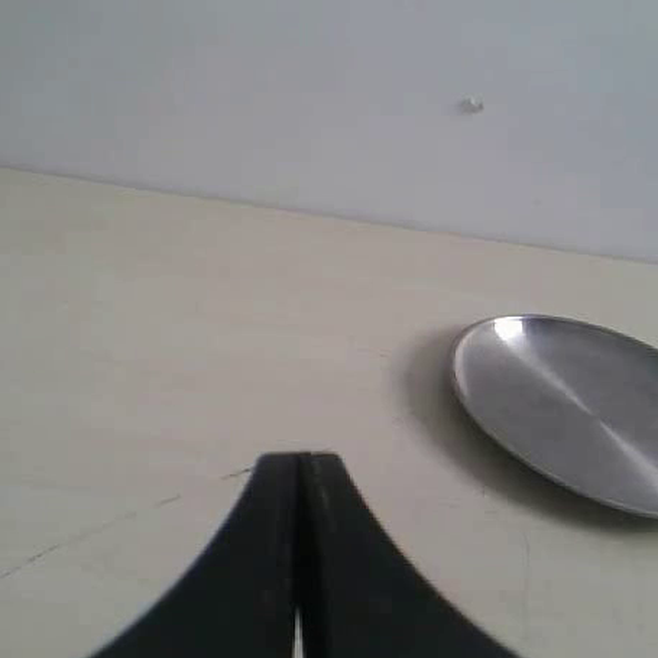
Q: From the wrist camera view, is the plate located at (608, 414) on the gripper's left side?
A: no
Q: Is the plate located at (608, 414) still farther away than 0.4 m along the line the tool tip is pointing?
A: no
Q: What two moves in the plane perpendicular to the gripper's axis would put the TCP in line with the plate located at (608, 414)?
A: right: 0.209 m, down: 0.161 m
